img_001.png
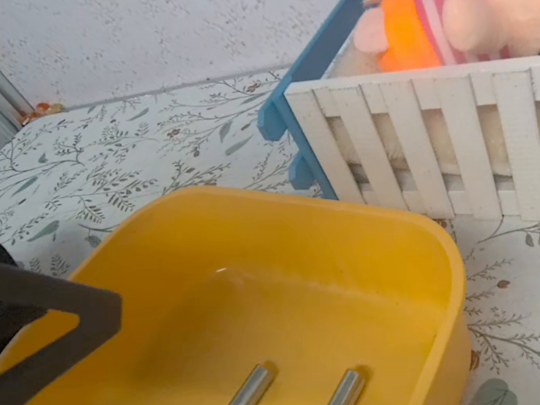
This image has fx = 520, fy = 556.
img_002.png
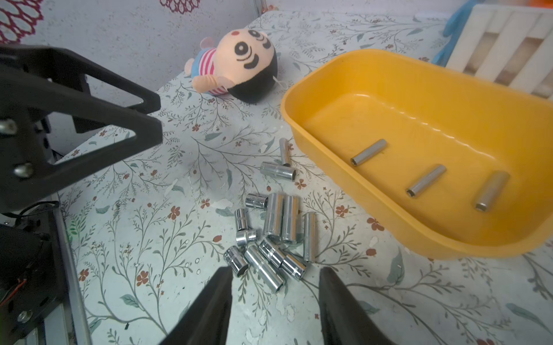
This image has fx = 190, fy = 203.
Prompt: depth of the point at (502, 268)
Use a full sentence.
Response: Seen from the camera, the point at (502, 268) lies at a depth of 162mm.

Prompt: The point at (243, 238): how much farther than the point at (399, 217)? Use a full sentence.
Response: The additional distance from the camera to the point at (243, 238), beyond the point at (399, 217), is 74mm.

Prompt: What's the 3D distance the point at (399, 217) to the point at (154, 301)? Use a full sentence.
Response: As the crow flies, the point at (399, 217) to the point at (154, 301) is 257mm.

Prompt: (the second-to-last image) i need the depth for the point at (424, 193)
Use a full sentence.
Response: Looking through the camera, the point at (424, 193) is about 320mm away.

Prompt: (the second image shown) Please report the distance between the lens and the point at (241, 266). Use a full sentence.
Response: The distance from the camera to the point at (241, 266) is 199mm.

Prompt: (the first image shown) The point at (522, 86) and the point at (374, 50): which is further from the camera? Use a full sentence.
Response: Of the point at (522, 86) and the point at (374, 50), the more distant from the viewpoint is the point at (374, 50).

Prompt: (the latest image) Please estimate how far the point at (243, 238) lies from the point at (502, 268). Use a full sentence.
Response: The direct distance between the point at (243, 238) and the point at (502, 268) works out to 232mm.

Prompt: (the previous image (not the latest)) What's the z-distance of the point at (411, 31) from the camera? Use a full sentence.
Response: The point at (411, 31) has a depth from the camera of 285mm.

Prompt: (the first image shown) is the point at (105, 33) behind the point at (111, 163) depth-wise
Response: yes

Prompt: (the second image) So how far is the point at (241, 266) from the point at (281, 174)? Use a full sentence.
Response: The distance of the point at (241, 266) from the point at (281, 174) is about 111mm.

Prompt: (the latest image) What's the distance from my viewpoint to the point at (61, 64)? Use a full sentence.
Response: Seen from the camera, the point at (61, 64) lies at a depth of 159mm.

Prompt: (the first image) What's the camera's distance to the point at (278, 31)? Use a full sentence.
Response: By my estimate, the point at (278, 31) is 638mm from the camera.

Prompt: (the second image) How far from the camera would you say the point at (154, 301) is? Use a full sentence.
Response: The point at (154, 301) has a depth from the camera of 213mm.

